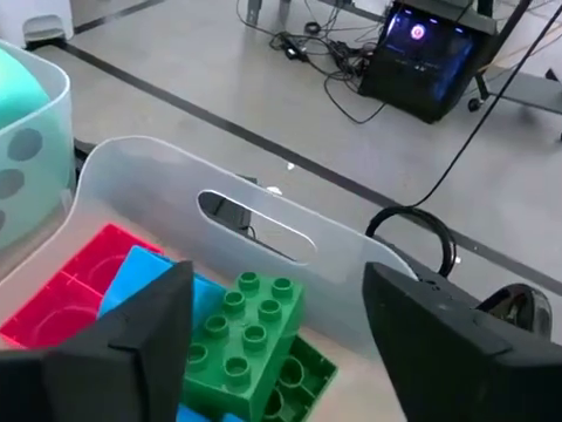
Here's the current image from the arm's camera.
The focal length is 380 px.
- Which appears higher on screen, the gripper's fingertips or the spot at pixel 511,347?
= The gripper's fingertips
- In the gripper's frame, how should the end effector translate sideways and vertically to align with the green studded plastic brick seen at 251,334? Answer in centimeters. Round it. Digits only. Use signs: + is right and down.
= -1, 4
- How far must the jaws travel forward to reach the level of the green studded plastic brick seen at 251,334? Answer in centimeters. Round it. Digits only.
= 2
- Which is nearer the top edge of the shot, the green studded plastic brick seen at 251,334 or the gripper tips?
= The gripper tips
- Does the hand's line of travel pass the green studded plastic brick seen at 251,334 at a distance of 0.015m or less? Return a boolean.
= False
